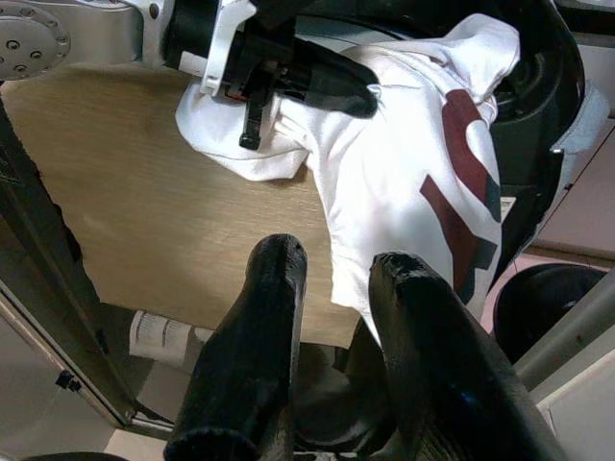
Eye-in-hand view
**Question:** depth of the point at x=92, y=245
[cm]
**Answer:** Approximately 42.3 centimeters

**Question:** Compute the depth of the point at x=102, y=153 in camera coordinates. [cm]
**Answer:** Approximately 33.5 centimeters

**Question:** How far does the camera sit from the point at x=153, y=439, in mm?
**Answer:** Approximately 816 millimeters

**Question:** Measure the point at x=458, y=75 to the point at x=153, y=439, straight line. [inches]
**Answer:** Approximately 34.8 inches

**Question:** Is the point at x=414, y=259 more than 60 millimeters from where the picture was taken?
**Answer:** Yes

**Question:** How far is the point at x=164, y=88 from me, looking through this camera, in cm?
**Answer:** Approximately 30.0 centimeters

